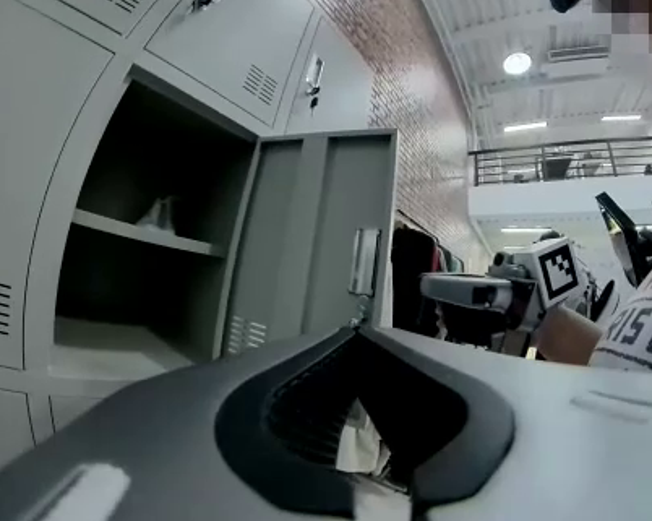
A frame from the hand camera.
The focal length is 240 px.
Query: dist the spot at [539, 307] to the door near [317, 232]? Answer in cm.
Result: approx 29.8 centimetres
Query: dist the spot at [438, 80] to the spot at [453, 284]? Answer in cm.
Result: approx 410.4 centimetres
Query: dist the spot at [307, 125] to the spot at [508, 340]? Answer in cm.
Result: approx 54.0 centimetres
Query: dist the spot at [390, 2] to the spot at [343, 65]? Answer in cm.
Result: approx 240.4 centimetres
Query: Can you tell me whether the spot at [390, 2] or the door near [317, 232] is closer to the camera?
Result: The door near [317, 232], I think.
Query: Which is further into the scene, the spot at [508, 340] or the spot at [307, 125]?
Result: The spot at [307, 125] lies farther out.
